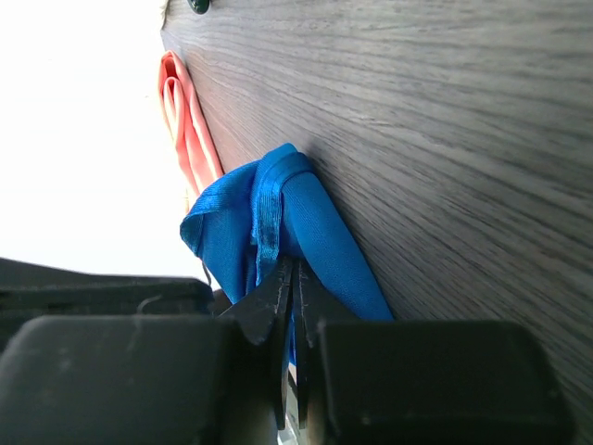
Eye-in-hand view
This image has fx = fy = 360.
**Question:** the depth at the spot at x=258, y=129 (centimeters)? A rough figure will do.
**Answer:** 19 centimeters

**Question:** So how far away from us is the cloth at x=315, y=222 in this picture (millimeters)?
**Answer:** 115 millimeters

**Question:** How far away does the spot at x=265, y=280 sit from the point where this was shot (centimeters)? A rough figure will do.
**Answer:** 11 centimeters

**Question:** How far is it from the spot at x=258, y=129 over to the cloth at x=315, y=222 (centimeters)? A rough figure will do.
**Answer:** 9 centimeters

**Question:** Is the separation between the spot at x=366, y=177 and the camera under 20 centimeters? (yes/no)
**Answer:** yes

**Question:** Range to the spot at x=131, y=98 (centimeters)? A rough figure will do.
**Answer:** 62 centimeters

